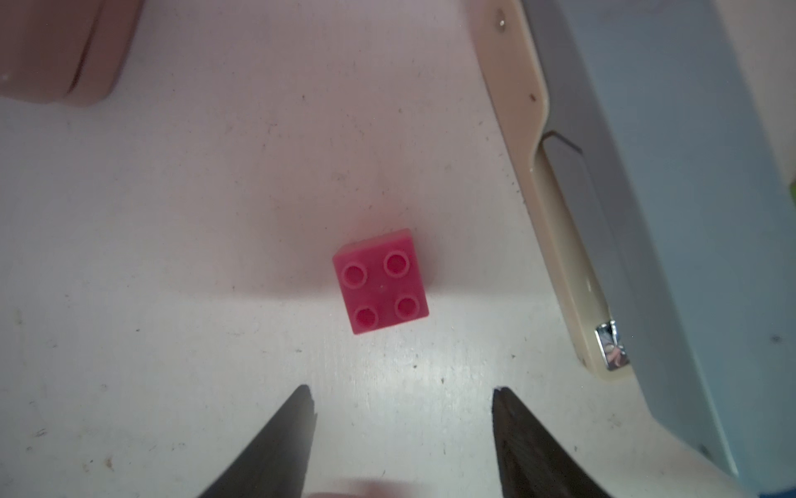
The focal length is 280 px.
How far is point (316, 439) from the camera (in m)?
0.142
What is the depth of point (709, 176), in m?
0.067
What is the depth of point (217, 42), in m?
0.109
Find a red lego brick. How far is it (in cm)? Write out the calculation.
Location: (377, 268)
Edges: (341, 292), (419, 271)
Span in pixels = √((419 - 341)² + (292 - 271)²) = 81 px
True span ≈ 3.2 cm
Distance = focal length × true span / span in pixels = 280 × 3.2 / 81 = 11.1 cm
